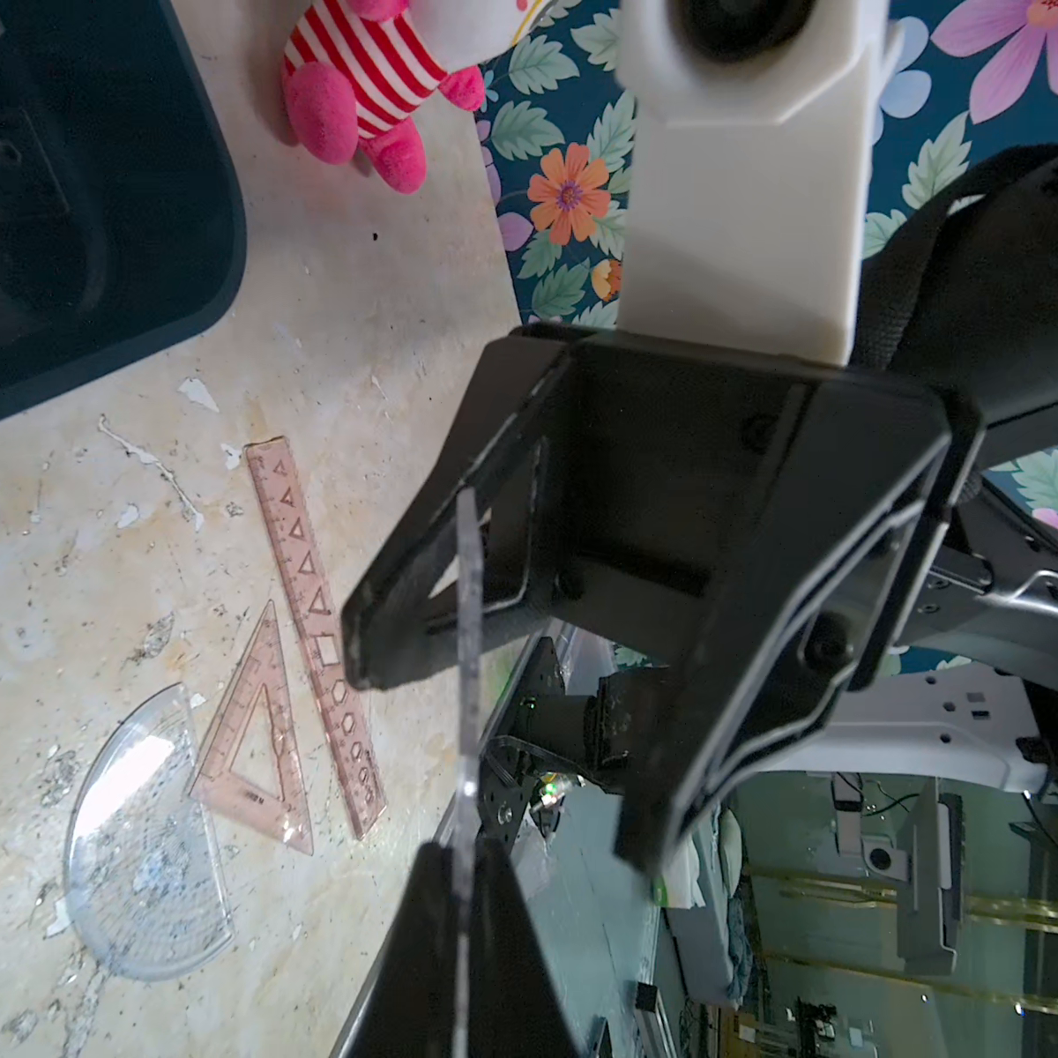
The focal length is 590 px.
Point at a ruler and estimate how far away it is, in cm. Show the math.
Location: (271, 465)
Edges: (265, 441), (374, 824)
Span in the image = √((374 - 265)² + (824 - 441)²) = 398 px
Physical span ≈ 21.2 cm
Distance = focal length · physical span / span in the image = 590 · 21.2 / 398 = 31.4 cm
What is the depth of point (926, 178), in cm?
48.8
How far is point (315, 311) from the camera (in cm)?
33.9
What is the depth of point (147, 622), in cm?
23.3
